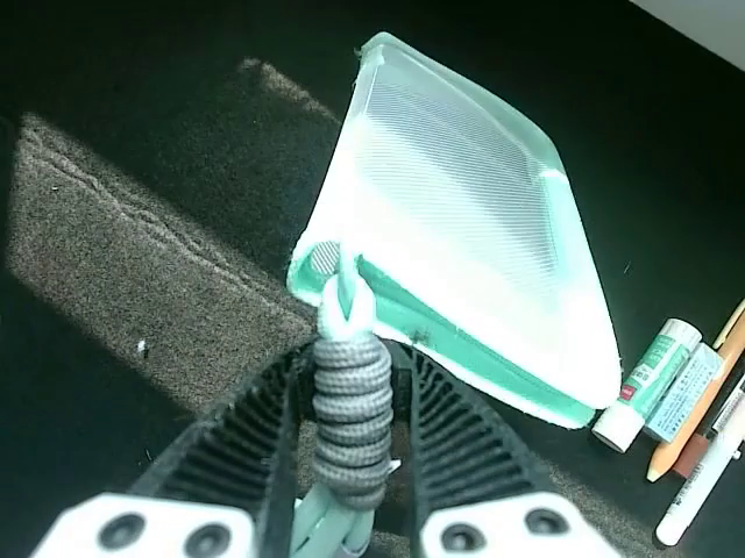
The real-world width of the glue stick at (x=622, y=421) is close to 2 cm.
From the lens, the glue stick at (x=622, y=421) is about 30 cm away.
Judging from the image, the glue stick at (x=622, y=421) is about 9 cm long.
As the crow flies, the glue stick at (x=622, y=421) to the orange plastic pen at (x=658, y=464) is 3 cm.
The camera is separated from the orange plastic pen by 30 cm.
